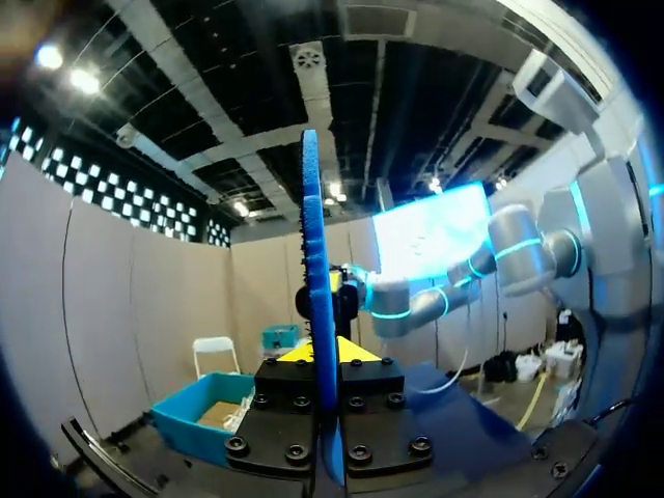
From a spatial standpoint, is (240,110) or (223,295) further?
(240,110)

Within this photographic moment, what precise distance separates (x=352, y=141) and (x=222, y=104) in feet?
10.789

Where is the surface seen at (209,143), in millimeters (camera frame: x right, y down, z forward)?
(-2956, -2718, 4303)

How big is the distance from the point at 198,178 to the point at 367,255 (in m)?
5.777

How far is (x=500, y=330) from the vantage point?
177.2 centimetres

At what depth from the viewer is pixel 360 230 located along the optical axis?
2.336 metres

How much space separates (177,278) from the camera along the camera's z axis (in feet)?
6.619

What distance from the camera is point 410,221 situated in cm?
173.4

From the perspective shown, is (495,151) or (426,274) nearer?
(426,274)

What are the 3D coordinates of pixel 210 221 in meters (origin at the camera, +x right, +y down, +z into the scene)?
(-4.176, -1.151, 6.823)

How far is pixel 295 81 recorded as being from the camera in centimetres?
326.5

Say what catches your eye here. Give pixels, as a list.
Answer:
- insole (314, 270)

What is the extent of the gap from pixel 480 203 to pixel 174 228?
22.673 ft

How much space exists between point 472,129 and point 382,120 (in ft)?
8.208

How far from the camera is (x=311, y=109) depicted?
3.976m

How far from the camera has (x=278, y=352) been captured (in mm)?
1776

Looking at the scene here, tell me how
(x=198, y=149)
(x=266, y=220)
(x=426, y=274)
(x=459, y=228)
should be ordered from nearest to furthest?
(x=459, y=228) < (x=426, y=274) < (x=198, y=149) < (x=266, y=220)

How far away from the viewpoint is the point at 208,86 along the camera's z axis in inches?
114.16
